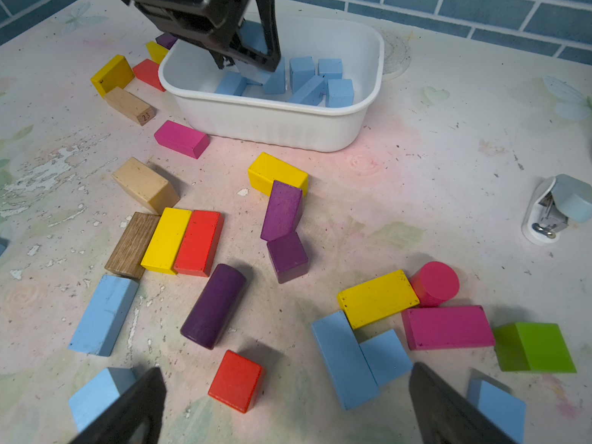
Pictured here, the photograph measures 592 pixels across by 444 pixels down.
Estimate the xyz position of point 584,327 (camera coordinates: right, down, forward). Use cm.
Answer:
(23.7, 8.1, 22.3)

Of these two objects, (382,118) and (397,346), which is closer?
(397,346)

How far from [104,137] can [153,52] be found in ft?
0.504

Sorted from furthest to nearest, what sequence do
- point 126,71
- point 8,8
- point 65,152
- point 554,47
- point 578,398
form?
point 8,8
point 554,47
point 126,71
point 65,152
point 578,398

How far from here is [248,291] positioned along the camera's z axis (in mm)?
233

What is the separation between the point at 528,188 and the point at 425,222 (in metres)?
0.124

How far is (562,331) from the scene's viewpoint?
22.1cm

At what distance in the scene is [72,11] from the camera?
49.9 centimetres

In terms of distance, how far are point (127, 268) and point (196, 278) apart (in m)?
0.064

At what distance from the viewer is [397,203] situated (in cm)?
28.0

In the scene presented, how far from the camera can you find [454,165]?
305mm

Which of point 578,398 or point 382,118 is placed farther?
point 382,118

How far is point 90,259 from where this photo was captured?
0.247 metres

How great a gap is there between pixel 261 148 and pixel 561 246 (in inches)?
12.54

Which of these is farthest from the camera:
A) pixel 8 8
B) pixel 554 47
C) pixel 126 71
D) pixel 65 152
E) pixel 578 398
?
pixel 8 8

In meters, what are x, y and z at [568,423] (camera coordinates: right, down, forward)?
(0.194, 0.134, 0.190)

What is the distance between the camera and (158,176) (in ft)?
0.852

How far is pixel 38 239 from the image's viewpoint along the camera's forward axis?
0.257 metres

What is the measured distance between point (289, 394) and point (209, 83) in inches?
15.07

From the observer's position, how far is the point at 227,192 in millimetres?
286

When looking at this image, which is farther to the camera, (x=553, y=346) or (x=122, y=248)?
(x=122, y=248)

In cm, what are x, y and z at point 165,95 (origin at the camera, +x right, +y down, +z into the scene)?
(-19.3, -17.2, 36.9)

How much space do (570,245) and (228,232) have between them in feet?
1.087
